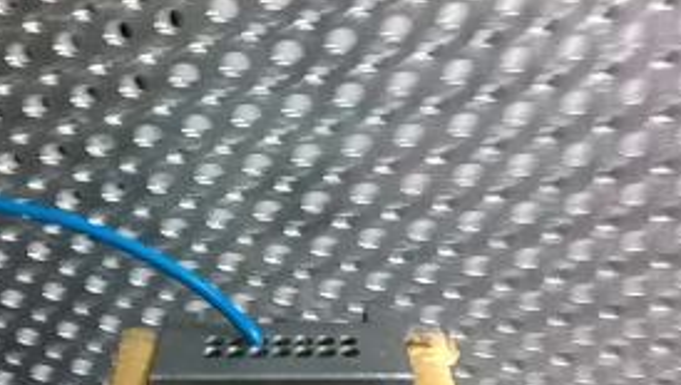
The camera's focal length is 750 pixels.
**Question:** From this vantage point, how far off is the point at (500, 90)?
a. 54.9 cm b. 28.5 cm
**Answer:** b

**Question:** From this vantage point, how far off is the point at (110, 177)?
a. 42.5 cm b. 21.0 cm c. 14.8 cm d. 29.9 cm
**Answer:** d

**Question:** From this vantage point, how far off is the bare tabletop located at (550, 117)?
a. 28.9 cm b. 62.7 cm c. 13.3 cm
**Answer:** a

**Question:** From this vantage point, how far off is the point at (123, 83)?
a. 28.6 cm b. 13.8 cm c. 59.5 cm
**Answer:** a

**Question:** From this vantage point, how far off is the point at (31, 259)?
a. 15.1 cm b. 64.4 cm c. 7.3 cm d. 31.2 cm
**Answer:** d

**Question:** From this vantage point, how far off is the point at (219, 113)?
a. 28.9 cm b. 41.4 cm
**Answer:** a

